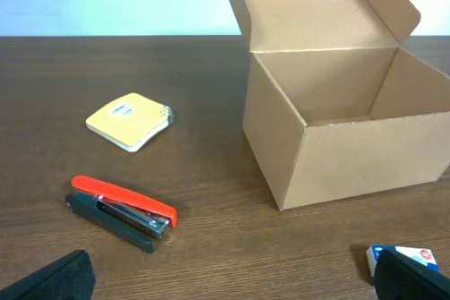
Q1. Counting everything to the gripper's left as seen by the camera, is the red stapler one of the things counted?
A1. Yes

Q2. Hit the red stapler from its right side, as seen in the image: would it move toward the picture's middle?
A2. No

